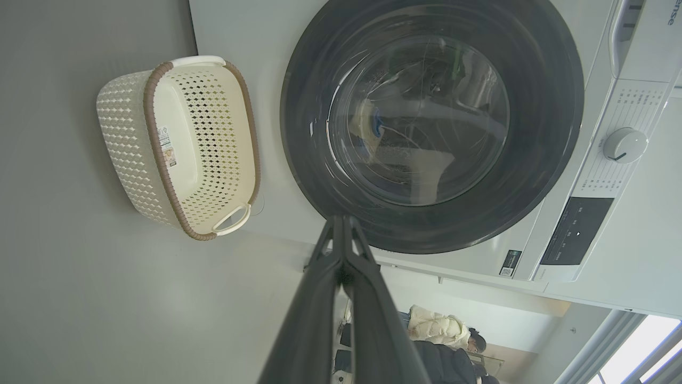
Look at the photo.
Question: If I'm looking through this camera, how far away is the point at (549,62) (m)? A rough figure will do. Tell me briefly.
Answer: The point at (549,62) has a depth from the camera of 0.36 m.

Question: Measure the point at (619,136) to the point at (333,113), straight line. Use m. A rough figure will do. Tell me briefly.
Answer: The distance separating the point at (619,136) and the point at (333,113) is roughly 0.48 m.

Question: In this photo, does the point at (78,296) lie less than 0.7 m from the point the shot was taken from? Answer yes or no.
Answer: Yes.

Question: How far away does the point at (577,176) sit from the point where this was shot (m)? A rough figure will do. Tell me briefly.
Answer: Relative to the camera, the point at (577,176) sits at a depth of 0.43 m.

Question: Does the point at (448,182) lie beyond 0.2 m of the camera? Answer yes or no.
Answer: Yes.

